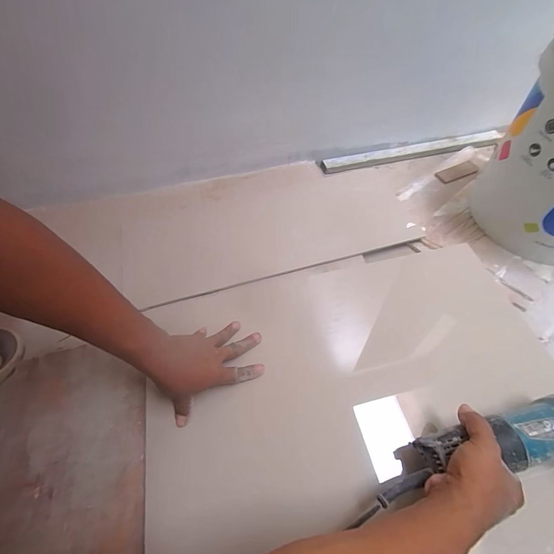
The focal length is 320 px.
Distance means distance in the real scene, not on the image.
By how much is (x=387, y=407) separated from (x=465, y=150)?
213.7cm

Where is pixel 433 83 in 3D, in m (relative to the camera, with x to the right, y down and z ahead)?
(0.364, -0.453, 0.728)

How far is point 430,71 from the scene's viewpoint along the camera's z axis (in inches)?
27.73

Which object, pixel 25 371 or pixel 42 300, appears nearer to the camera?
pixel 42 300

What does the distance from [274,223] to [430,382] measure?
7.109 ft

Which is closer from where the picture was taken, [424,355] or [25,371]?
[25,371]

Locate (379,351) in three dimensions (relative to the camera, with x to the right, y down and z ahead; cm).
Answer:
(79.3, 56.5, 254.0)

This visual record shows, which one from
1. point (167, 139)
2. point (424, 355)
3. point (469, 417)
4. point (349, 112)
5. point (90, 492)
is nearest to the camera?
point (469, 417)

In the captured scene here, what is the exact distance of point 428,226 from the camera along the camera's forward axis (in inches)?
26.43

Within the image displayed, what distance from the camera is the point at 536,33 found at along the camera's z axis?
701 millimetres

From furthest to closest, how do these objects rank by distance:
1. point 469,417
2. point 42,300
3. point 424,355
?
point 424,355 > point 469,417 > point 42,300

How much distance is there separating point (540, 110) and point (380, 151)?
364 millimetres

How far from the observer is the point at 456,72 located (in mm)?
730

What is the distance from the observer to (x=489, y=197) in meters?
0.635

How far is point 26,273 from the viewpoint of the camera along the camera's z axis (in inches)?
10.19

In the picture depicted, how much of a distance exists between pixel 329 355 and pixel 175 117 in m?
1.745

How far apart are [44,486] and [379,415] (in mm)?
2429

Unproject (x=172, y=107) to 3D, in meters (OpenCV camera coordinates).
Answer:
(-0.191, -0.313, 0.573)

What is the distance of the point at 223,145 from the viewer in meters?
0.700

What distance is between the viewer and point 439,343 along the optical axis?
89.85 inches

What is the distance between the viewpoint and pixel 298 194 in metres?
0.723

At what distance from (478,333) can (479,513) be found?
2164 mm

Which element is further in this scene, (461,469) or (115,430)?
(115,430)
